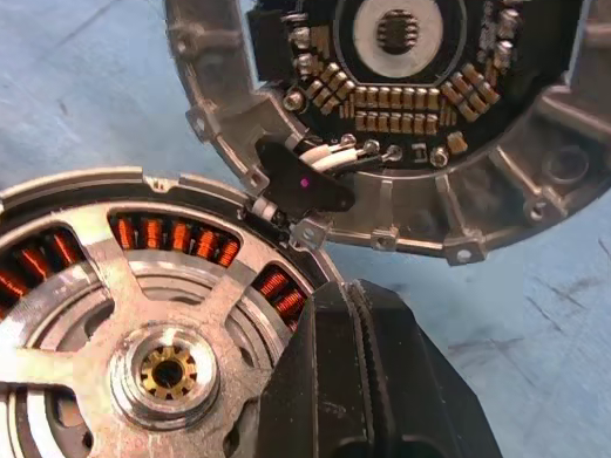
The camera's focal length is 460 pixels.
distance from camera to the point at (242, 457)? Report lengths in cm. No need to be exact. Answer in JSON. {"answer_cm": 9}
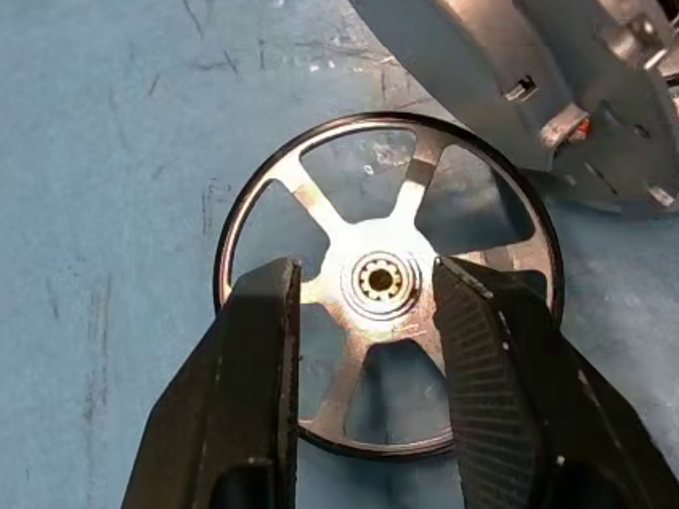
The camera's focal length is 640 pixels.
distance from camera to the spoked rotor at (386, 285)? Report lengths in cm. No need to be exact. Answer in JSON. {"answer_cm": 16}
